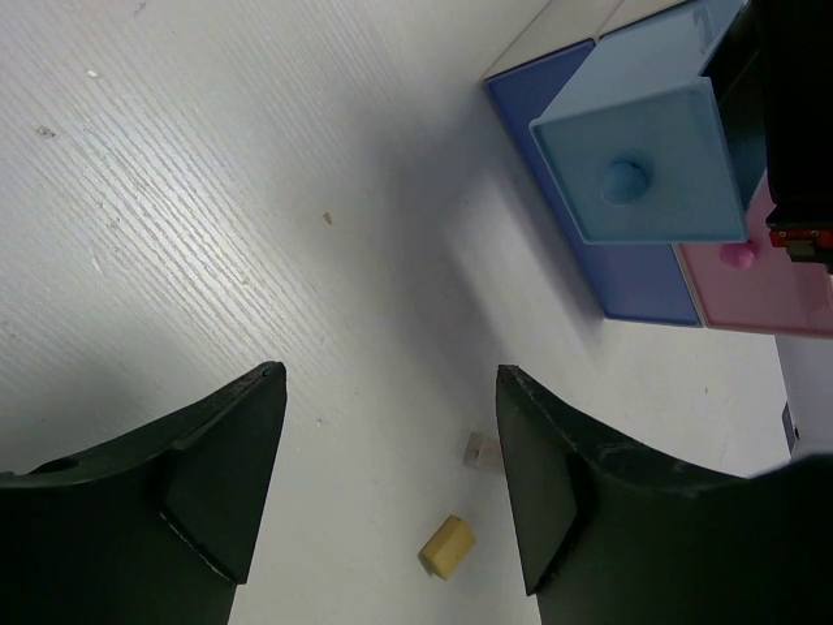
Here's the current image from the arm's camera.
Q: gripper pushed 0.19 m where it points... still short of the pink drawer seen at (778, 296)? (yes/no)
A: No
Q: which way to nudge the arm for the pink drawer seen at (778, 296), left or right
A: Right
